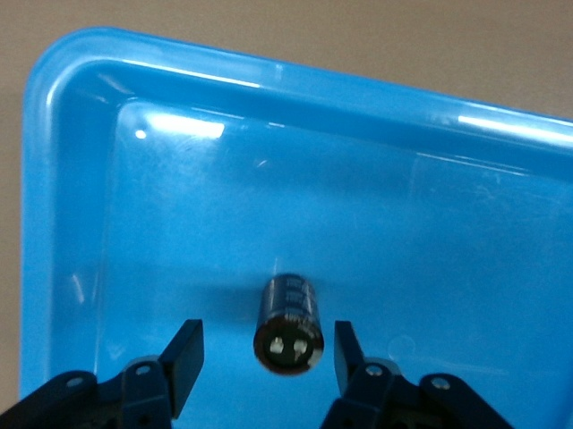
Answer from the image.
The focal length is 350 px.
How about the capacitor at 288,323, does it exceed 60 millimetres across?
No
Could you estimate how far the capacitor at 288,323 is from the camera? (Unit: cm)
Close to 14.5 centimetres.
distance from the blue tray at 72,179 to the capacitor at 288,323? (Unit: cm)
I get 11.7 centimetres.
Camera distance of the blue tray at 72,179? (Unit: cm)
Depth: 15.7 centimetres.
